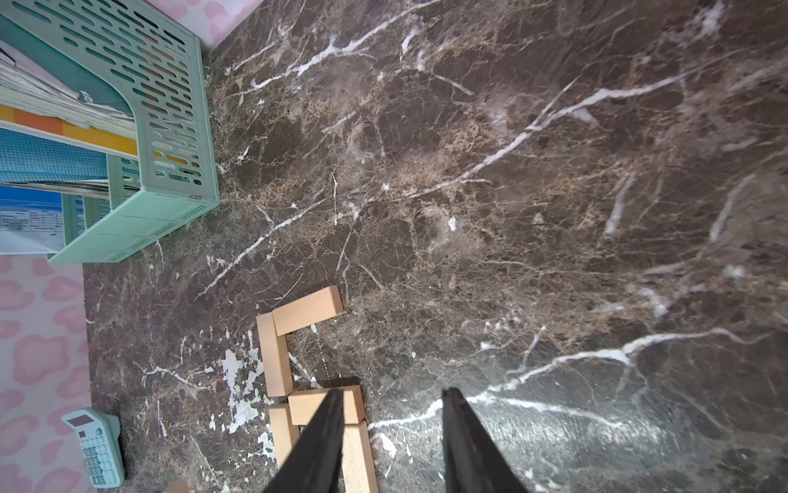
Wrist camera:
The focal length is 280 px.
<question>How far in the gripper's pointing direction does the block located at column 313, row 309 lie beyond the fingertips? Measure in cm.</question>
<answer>17.5 cm.</answer>
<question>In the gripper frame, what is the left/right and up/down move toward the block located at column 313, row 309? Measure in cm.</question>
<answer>Left by 8.6 cm and down by 10.0 cm.</answer>
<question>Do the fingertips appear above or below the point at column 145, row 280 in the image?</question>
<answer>Below.</answer>
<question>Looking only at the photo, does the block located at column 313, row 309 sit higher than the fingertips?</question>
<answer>Yes.</answer>
